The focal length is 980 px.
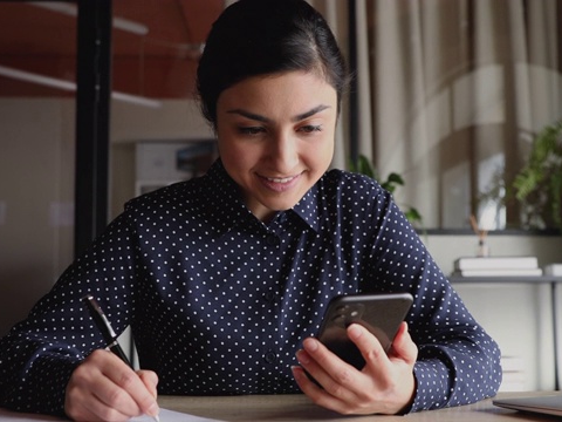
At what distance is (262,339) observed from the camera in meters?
1.47

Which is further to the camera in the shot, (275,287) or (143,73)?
(143,73)

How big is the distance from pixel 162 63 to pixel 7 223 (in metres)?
2.59

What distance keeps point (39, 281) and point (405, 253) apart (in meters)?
6.09

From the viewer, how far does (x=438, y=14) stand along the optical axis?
4481 mm

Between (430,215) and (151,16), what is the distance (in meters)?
1.73

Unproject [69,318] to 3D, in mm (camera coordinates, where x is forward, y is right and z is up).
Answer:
(1408, -304, -154)

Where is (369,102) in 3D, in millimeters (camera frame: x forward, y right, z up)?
(4413, 398, 488)

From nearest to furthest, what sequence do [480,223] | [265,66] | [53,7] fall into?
[265,66]
[480,223]
[53,7]

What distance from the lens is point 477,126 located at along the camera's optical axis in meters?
4.39

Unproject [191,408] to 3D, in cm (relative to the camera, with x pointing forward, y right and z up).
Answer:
(123, -11, -25)

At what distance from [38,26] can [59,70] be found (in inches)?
14.3

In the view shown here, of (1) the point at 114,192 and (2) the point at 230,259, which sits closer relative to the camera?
(2) the point at 230,259

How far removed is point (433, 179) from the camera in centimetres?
440

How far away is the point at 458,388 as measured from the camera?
1289 mm

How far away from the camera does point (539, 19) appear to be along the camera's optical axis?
4.45 meters

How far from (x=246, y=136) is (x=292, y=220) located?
25 cm

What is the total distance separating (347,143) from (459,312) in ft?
9.60

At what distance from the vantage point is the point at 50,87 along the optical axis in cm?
728

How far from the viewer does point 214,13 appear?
4.55 m

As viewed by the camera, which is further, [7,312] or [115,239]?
[7,312]

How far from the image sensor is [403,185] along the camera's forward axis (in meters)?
4.29

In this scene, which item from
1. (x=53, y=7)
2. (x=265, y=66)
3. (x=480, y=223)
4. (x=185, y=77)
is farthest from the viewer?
(x=53, y=7)
